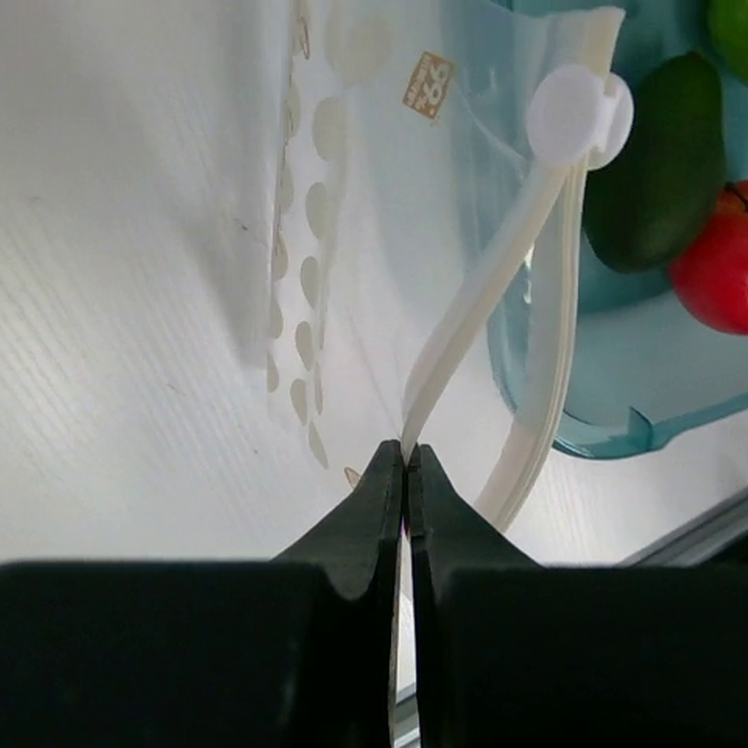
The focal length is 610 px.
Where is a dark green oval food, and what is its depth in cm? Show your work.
Position in the image: (650, 201)
Edges: (611, 266), (717, 72)
Apparent span = sqrt((717 - 611)^2 + (266 - 72)^2) = 221 px
True span ≈ 9.5 cm
Distance from the camera = focal length * true span / apparent span = 610 * 9.5 / 221 = 26.2 cm
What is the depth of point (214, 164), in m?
0.241
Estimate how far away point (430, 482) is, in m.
0.114
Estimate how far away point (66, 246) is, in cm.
23.2
